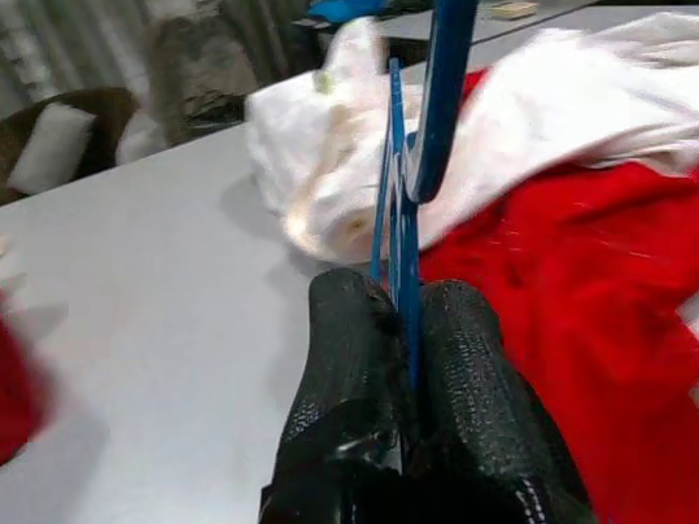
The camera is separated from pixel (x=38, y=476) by 268 mm.
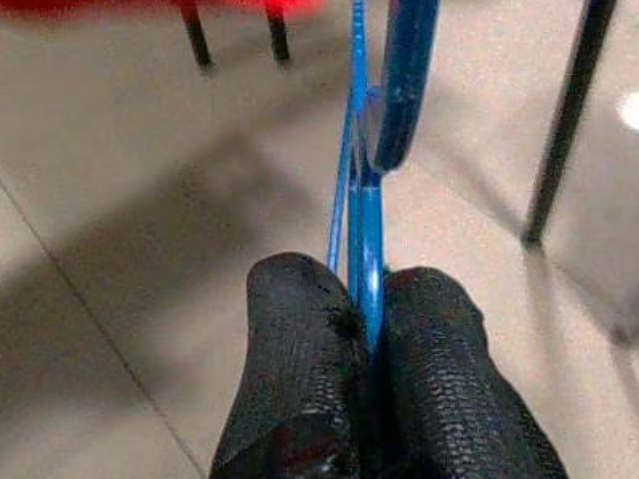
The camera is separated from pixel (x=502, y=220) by 1005 mm.
